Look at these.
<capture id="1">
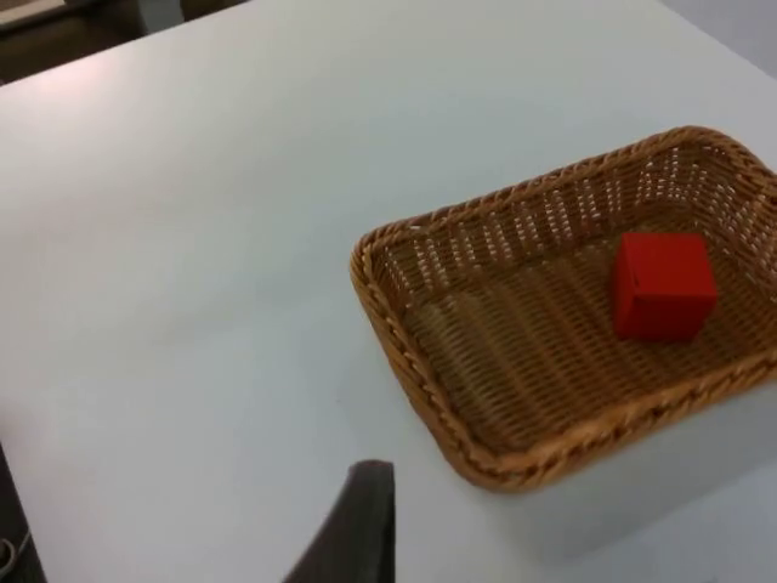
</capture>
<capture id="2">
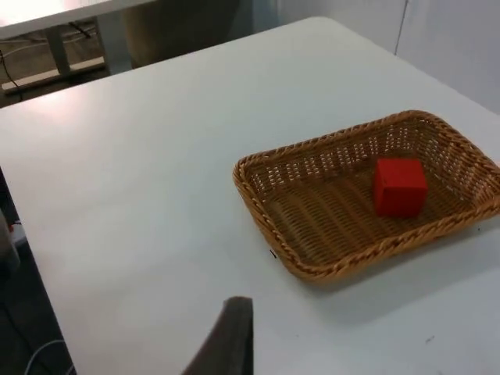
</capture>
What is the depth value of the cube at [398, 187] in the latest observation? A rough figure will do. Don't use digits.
twenty-one inches
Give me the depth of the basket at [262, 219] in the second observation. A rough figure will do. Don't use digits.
twenty inches
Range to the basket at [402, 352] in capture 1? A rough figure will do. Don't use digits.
seventeen inches
